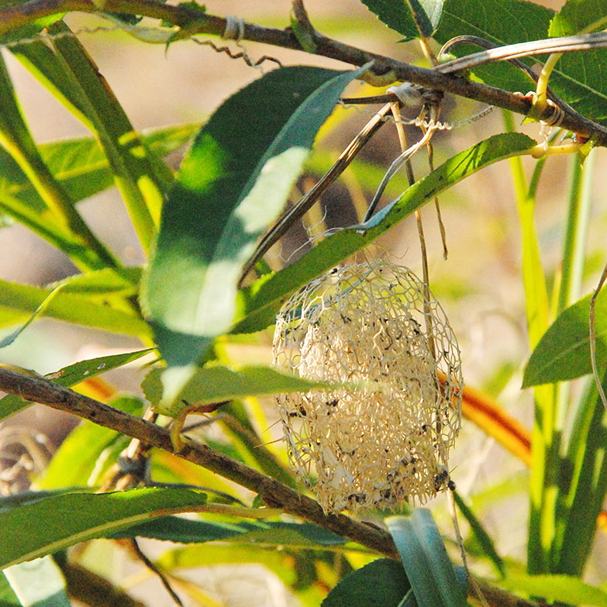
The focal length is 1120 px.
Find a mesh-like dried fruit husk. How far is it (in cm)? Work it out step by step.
Location: (387, 398)
Edge pixels: (360, 263), (378, 506)
Span in pixels = sqrt((378 - 360)**2 + (506 - 263)**2) = 244 px
True span ~ 4.6 cm
Depth = focal length * true span / span in pixels = 1120 * 4.6 / 244 = 21.1 cm
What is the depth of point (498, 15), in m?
0.214
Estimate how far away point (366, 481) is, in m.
0.204
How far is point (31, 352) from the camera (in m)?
0.249
